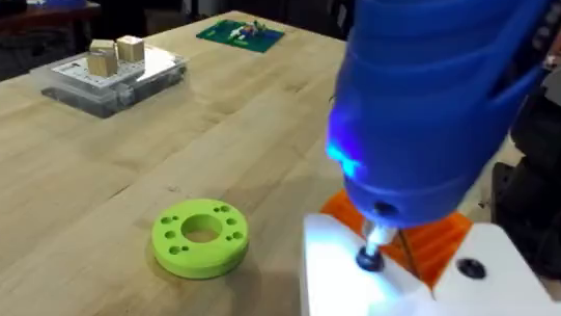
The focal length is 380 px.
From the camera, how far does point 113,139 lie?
0.474 metres

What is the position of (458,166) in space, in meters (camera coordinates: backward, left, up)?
(-0.111, -0.053, -0.003)

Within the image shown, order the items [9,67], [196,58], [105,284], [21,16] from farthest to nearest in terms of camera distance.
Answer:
[9,67] > [21,16] > [196,58] > [105,284]

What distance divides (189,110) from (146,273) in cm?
29.4

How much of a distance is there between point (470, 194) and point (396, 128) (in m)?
0.426

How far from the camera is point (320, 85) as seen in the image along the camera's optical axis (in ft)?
2.276

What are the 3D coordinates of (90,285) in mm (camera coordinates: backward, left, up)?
(-305, 153, -102)

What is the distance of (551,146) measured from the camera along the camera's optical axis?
356mm

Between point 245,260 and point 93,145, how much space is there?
0.250 metres

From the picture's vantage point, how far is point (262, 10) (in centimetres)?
181.1

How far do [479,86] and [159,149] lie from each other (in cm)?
42.5

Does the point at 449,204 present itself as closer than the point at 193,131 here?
Yes

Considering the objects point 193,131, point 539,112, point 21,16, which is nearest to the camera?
point 539,112

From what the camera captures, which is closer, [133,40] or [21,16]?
[133,40]

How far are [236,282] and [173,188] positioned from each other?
0.140 meters

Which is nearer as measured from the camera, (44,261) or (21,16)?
(44,261)

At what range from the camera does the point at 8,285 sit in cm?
29.7

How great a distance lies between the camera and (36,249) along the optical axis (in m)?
0.326

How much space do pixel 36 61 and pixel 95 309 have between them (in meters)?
2.605

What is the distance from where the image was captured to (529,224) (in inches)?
15.82

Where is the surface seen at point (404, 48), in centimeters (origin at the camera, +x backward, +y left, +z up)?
(-9.4, -3.1, 2.7)

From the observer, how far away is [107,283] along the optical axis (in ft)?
1.012

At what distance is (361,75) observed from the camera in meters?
0.106
